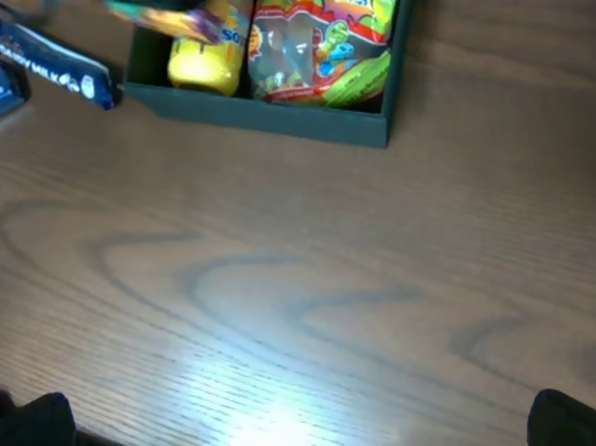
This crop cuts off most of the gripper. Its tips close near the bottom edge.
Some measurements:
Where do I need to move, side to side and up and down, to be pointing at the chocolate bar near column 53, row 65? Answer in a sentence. The move is 216 millimetres to the left and 55 millimetres up.
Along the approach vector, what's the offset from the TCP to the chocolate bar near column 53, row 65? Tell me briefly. Estimated 372 millimetres.
